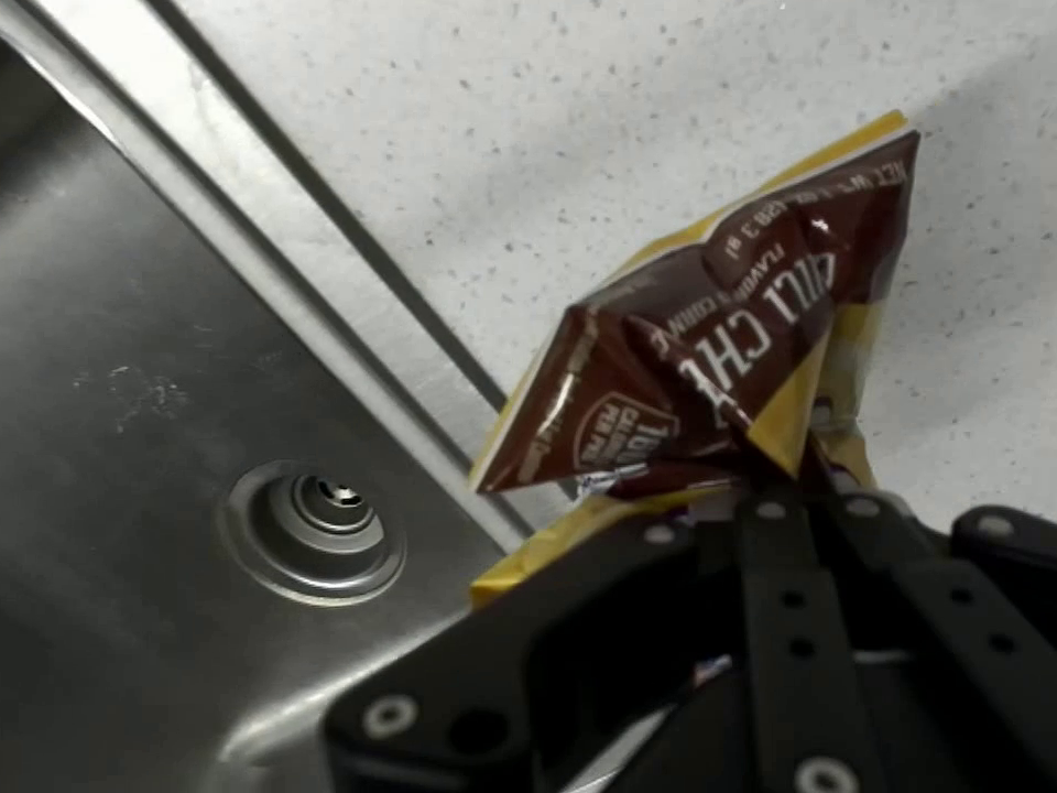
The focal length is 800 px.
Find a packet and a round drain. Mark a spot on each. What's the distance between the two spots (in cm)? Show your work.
Packet: pixel (698, 367), depth ≈ 13.1 cm
Round drain: pixel (312, 541), depth ≈ 54.9 cm
Offset in the image plane ≈ 25.0 cm
Depth offset = 54.9 - 13.1 = 41.8 cm
Distance = √(offset in the image plane² + depth offset²) = √(25.0² + 41.8²) = 48.7 cm
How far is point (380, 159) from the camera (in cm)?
26.3
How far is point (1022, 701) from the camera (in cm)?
7.8
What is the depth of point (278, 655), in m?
0.56
